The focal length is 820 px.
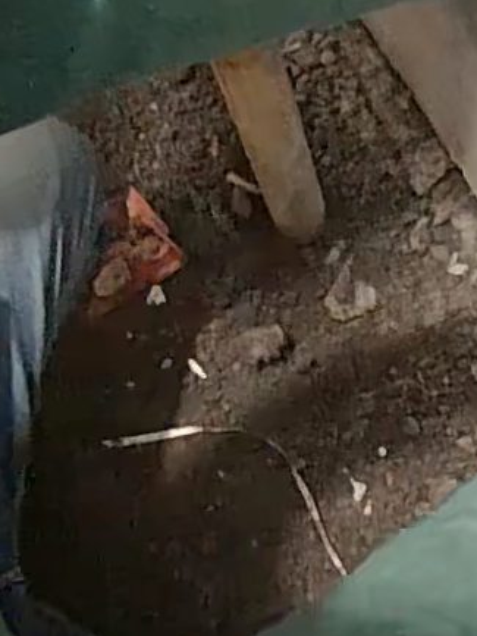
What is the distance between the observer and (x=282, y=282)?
0.889 m

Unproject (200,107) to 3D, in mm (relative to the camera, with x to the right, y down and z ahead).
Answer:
(-41, -230, 903)

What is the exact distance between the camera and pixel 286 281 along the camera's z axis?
890mm

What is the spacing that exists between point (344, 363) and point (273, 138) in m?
0.257

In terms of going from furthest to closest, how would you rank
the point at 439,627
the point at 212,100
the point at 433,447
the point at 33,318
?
1. the point at 212,100
2. the point at 433,447
3. the point at 33,318
4. the point at 439,627

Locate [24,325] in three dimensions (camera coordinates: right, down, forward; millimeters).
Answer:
(-163, 6, 632)

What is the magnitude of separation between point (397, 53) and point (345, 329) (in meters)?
0.300

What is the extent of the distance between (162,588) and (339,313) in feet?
1.091

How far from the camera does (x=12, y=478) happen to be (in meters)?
0.588

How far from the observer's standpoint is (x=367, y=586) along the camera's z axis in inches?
16.64

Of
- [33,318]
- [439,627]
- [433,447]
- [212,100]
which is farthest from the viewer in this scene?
[212,100]

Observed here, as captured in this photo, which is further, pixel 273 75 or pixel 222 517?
pixel 222 517

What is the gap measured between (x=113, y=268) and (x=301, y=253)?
20.5 centimetres

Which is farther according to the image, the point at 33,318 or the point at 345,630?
the point at 33,318

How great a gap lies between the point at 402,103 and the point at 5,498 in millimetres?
586

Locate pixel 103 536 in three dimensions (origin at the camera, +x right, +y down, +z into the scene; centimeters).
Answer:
(-13.2, 21.5, 81.0)

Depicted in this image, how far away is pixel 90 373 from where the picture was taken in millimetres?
864

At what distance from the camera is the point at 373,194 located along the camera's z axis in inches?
35.09

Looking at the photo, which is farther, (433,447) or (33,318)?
(433,447)

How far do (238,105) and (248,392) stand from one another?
0.304 metres

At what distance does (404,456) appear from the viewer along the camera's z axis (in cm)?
81.8

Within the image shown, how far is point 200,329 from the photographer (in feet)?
2.867

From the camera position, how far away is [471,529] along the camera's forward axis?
0.423m
